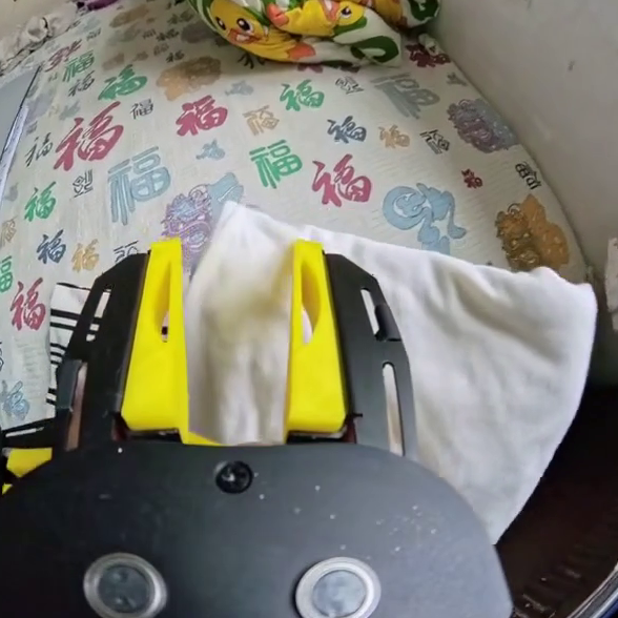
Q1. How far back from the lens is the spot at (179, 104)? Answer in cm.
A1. roughly 56.9 cm

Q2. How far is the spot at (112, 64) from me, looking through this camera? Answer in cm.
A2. roughly 60.1 cm

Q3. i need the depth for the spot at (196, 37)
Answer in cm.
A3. roughly 64.3 cm

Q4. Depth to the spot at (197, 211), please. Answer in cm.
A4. roughly 51.1 cm

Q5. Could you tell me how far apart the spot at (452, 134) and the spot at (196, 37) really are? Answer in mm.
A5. roughly 851 mm

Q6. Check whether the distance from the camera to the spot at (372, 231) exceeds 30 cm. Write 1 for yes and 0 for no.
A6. 1

